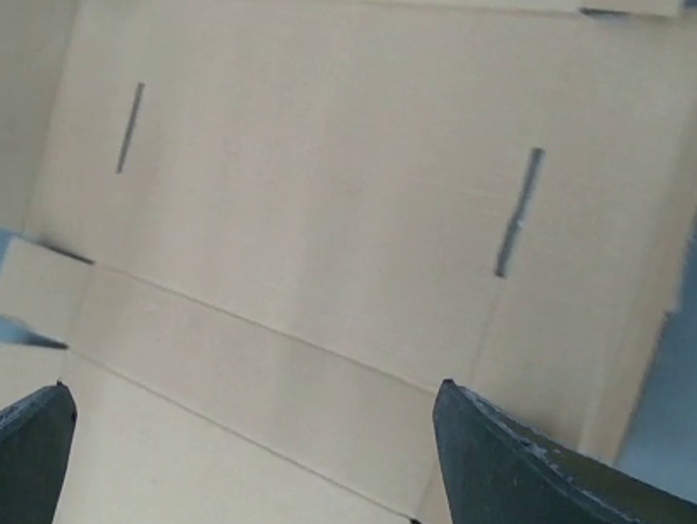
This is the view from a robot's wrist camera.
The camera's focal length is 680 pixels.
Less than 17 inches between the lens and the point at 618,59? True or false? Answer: true
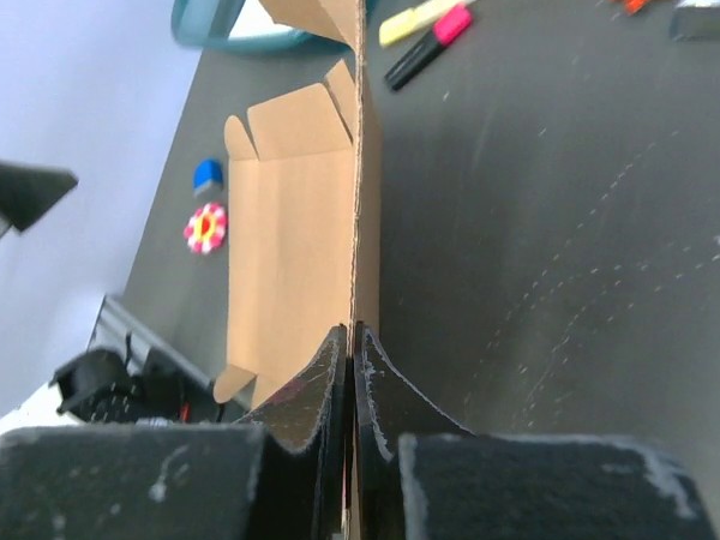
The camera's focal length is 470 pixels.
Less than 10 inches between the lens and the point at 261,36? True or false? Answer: false
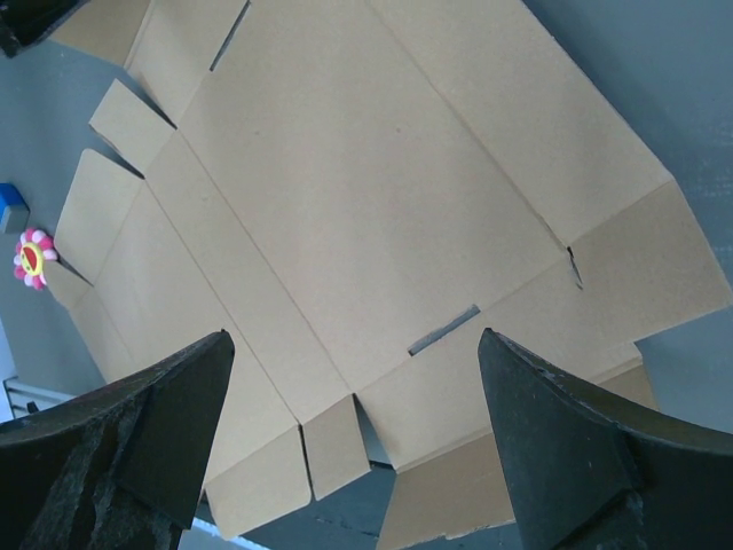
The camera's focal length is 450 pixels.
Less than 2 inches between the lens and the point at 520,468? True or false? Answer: false
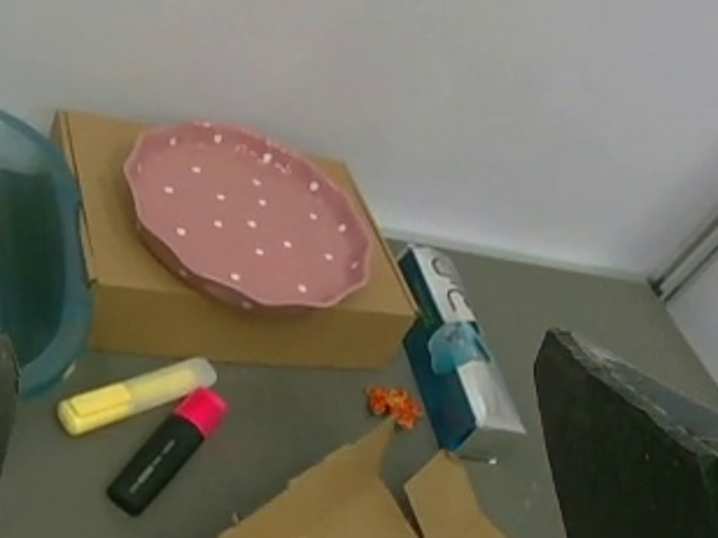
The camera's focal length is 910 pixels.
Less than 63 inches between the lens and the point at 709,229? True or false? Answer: true
